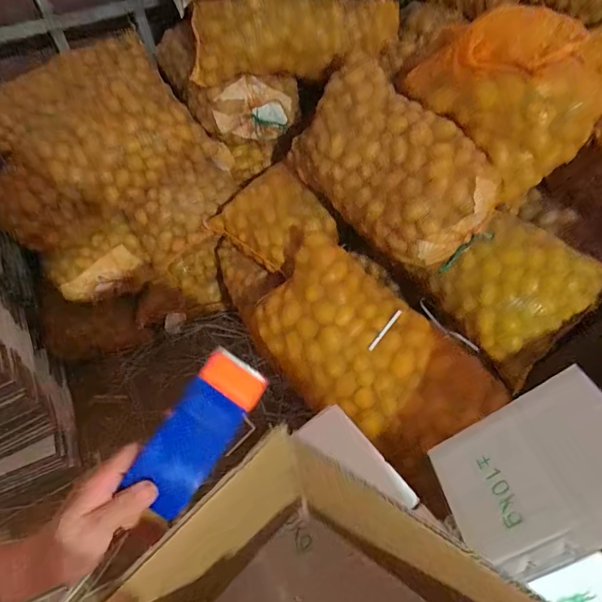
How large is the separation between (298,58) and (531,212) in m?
0.88

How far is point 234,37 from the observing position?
4.030 ft

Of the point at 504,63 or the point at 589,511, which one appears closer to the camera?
the point at 589,511

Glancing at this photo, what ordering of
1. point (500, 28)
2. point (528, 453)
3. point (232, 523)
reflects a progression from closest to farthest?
1. point (232, 523)
2. point (528, 453)
3. point (500, 28)

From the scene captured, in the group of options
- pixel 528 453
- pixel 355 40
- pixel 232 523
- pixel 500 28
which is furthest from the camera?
pixel 355 40

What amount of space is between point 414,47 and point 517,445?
110.1 centimetres

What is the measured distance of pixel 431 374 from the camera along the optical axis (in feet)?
2.93

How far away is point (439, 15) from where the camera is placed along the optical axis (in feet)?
4.74

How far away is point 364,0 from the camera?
123.6 centimetres

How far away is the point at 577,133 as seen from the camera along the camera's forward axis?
0.90 meters

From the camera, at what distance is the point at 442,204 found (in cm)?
90.2

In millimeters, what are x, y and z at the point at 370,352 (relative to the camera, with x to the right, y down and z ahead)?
(162, 121, 947)

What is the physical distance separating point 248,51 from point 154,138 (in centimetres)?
40.3

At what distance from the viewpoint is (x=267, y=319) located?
1.15 meters

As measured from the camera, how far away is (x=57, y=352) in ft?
4.93

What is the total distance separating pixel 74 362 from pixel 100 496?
138.7 cm

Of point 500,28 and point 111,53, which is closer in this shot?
point 500,28

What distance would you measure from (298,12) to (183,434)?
122.3 cm

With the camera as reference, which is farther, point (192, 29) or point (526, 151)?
point (192, 29)

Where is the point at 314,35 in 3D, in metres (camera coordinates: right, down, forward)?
(0.042, -0.824, 1.262)

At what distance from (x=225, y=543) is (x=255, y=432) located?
21.8cm

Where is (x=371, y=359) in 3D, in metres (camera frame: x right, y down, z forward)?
(0.164, 0.135, 0.941)

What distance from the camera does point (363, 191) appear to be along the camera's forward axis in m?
1.03
